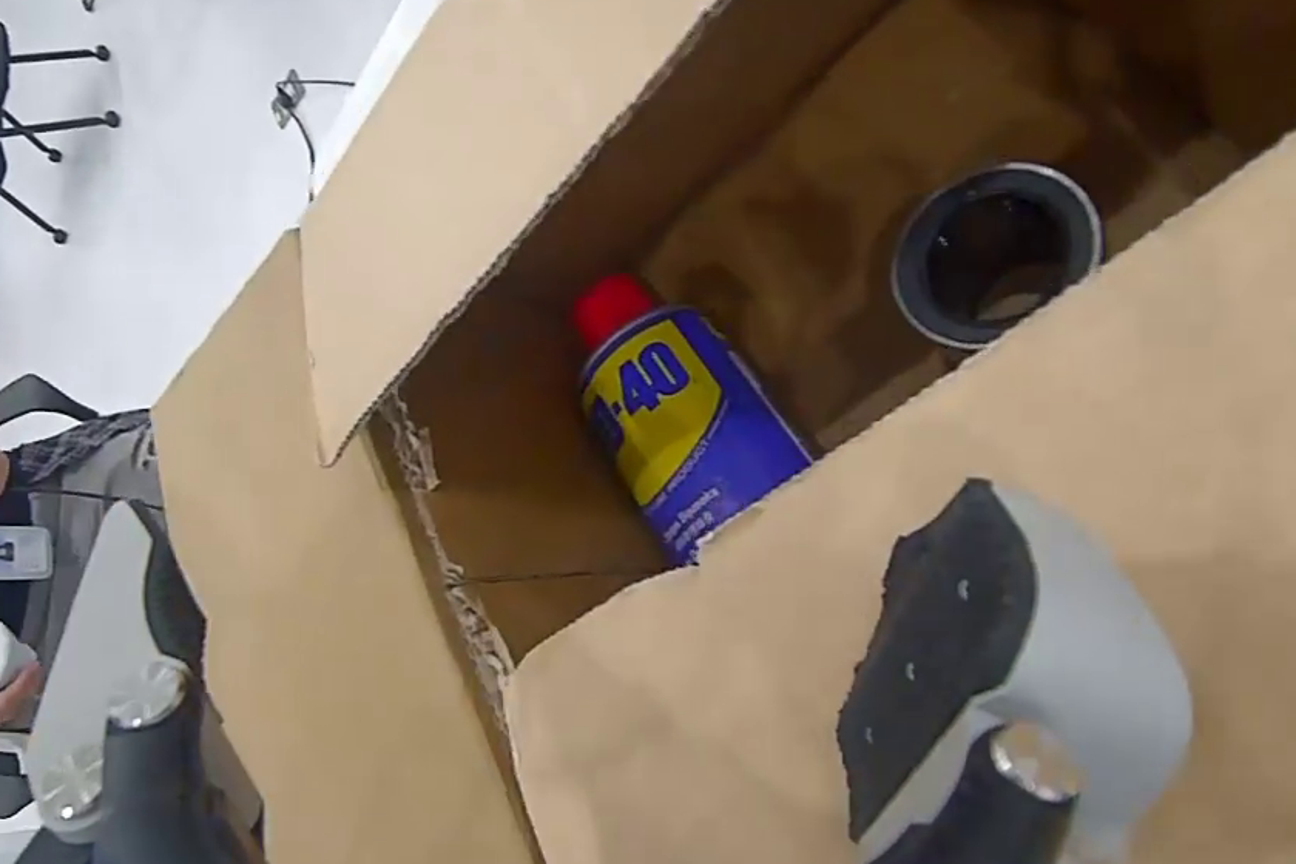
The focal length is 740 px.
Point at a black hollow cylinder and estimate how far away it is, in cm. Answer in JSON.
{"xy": [997, 249], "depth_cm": 22.6}
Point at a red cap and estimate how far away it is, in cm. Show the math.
Pixel: (614, 309)
Edge pixels: (577, 329), (644, 283)
Size in pixels = √((644 - 577)² + (329 - 283)²) = 81 px
True size ≈ 3.4 cm
Depth = focal length · true size / size in pixels = 740 · 3.4 / 81 = 31.1 cm
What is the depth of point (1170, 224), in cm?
9.8
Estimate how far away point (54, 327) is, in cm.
271.8
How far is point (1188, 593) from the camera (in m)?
0.09
